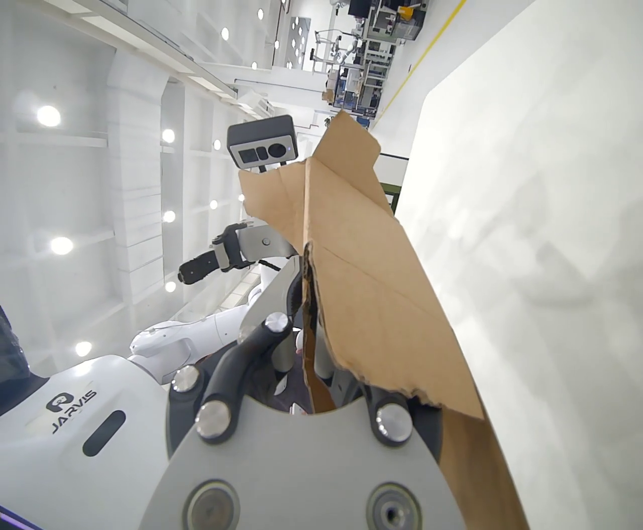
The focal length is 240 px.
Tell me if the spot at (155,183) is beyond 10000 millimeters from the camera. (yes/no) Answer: No.
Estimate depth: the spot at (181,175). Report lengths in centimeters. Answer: 512.0
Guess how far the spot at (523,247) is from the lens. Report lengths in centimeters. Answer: 20.8
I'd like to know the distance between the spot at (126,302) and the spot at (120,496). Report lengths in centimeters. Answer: 542.4
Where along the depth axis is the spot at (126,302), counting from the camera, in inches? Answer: 177.6
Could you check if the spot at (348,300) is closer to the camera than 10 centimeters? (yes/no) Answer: Yes.
